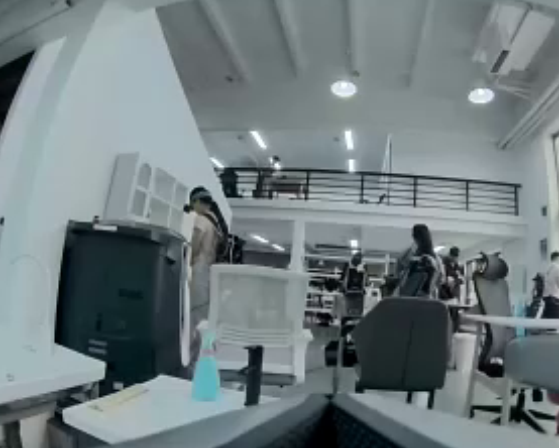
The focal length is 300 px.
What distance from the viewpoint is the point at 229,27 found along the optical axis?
5.698 meters

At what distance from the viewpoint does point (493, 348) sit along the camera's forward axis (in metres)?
1.350

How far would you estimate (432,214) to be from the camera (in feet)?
18.007

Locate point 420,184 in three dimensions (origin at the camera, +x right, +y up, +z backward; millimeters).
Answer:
(2847, 824, -5743)

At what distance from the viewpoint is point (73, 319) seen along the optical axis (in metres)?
1.344

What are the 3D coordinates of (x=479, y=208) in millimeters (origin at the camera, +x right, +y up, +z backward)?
(3993, 339, -5344)

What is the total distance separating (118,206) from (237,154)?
5201mm

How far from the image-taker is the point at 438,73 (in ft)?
17.209

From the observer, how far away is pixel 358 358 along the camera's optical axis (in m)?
1.199

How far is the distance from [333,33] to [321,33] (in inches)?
9.48

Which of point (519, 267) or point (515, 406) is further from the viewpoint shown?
point (519, 267)

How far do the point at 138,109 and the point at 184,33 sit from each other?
3.786 metres

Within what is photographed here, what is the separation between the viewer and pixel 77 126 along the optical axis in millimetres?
1429

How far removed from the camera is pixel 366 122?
6.161m

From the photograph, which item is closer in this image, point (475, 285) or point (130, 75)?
point (475, 285)

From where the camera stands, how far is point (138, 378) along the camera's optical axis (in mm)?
1311

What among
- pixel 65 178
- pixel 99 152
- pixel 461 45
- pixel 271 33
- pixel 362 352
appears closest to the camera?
pixel 362 352

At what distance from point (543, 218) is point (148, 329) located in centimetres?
612.4

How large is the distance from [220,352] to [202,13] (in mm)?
6280

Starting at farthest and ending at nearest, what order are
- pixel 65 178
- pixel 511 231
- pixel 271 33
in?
pixel 271 33, pixel 511 231, pixel 65 178

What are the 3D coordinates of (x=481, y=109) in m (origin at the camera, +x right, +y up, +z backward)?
(4.204, 2.489, -5.425)

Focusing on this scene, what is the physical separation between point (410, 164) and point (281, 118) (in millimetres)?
3026

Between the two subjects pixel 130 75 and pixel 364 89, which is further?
pixel 364 89
